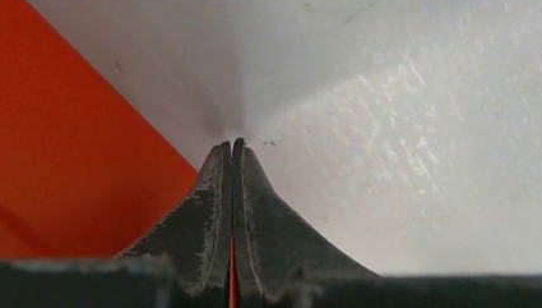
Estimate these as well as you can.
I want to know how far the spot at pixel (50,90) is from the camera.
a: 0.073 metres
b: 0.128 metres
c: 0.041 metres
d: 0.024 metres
b
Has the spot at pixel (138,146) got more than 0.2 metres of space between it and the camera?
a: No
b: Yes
a
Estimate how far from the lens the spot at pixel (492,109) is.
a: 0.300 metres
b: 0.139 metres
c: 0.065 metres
b
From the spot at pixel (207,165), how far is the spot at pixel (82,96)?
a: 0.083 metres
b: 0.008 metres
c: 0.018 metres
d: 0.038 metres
d
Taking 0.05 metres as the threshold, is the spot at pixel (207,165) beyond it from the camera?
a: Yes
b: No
a
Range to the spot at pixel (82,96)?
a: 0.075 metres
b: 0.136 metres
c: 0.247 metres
b
